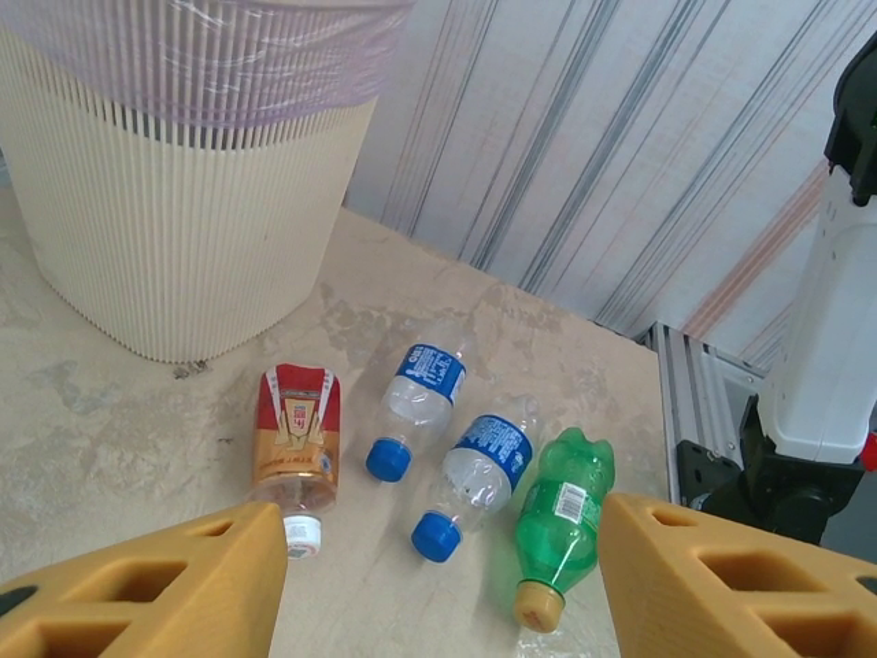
If the image were rotated by 180 degrees, would the red-labelled bottle at (292, 433) lie to the right or left of the green bottle at (559, 510)?
[1] right
[2] left

[1] right

If the green bottle at (559, 510) and the red-labelled bottle at (292, 433) were accidentally swapped, on which side of the green bottle at (559, 510) would the red-labelled bottle at (292, 433) then be, right or left?
[1] right
[2] left

[1] right

Which way does the cream ribbed bin at (178, 233) travel if it's shoved outward, away from the photo's middle, left or right?
[1] left
[2] right

[1] left

